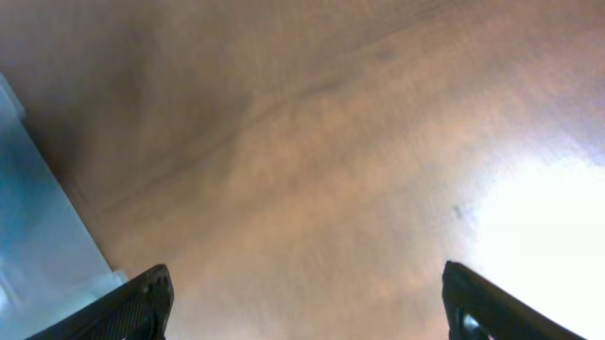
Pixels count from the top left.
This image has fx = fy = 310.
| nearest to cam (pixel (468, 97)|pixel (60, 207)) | pixel (468, 97) |
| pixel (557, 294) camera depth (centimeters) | 24.7 |
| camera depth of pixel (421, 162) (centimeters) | 25.9 |
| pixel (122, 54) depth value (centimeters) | 30.8 |
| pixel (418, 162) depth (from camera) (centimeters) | 26.0 |
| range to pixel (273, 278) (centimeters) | 29.3 |
